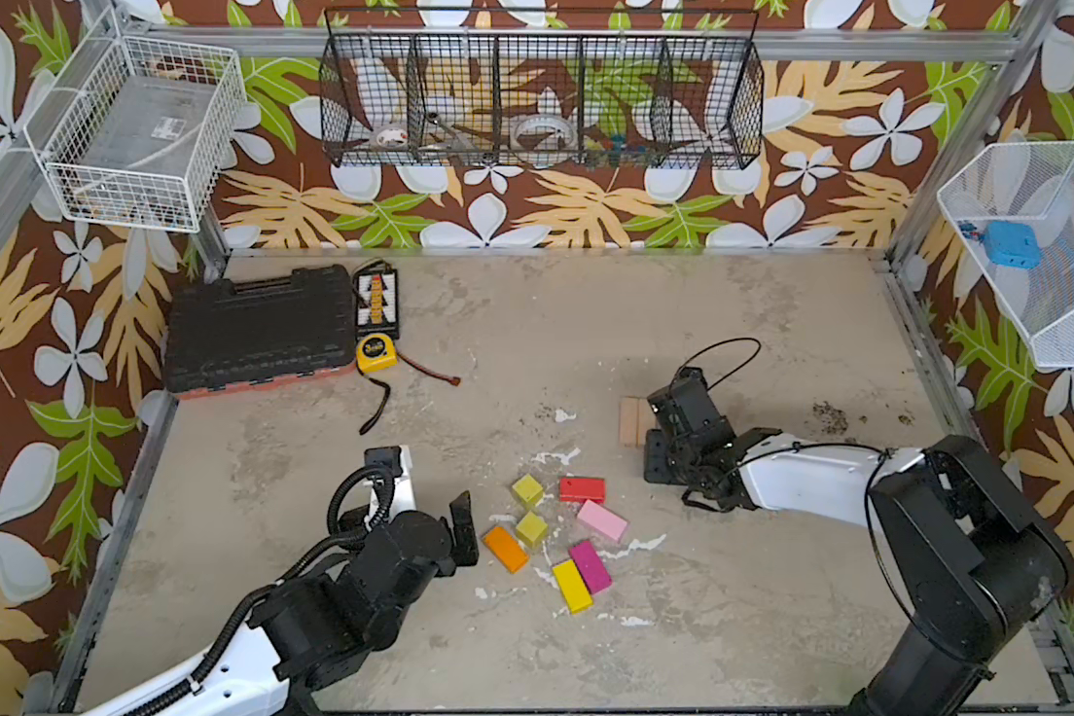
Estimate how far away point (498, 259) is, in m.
1.235
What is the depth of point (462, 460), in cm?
98.1
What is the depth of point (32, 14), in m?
0.799
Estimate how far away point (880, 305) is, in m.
1.172
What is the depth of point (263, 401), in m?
1.044
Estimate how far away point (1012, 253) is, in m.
0.864
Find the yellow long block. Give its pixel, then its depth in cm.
(573, 587), 86.6 cm
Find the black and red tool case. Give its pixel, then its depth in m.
(223, 332), 1.071 m
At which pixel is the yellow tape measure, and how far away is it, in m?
(376, 351), 1.067 m
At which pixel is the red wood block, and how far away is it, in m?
(568, 489), 0.941 m
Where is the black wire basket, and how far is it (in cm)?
(445, 89), 100.2 cm
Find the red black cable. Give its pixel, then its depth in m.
(451, 378), 1.066 m
